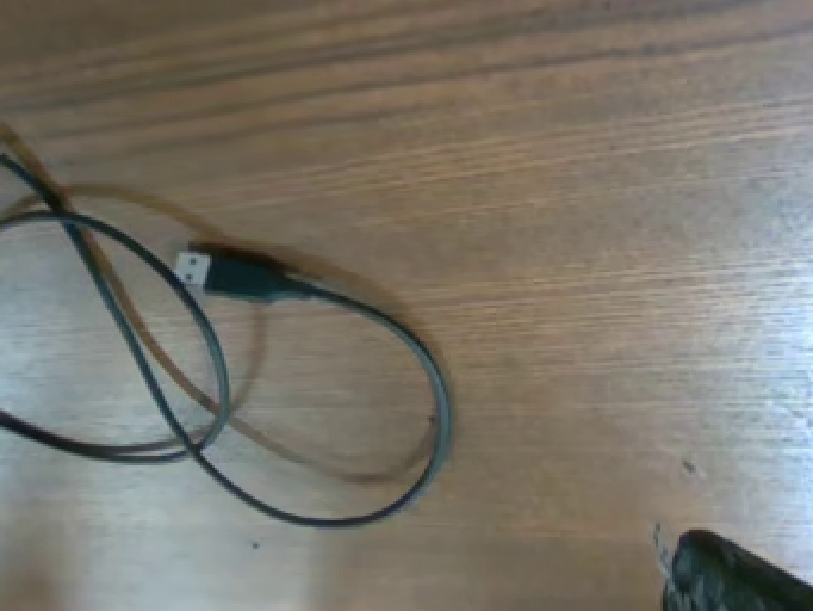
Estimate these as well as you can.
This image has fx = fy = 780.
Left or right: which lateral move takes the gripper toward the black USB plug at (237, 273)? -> Left
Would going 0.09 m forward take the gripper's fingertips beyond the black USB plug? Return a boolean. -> False
